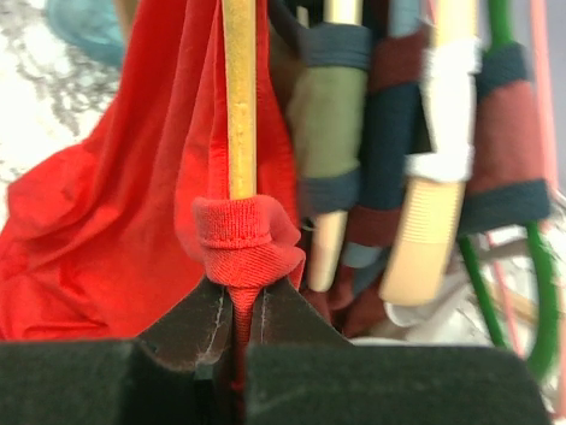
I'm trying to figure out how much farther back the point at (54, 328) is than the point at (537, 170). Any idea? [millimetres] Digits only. 349
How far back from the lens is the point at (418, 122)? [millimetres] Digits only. 159
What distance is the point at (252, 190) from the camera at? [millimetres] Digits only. 102
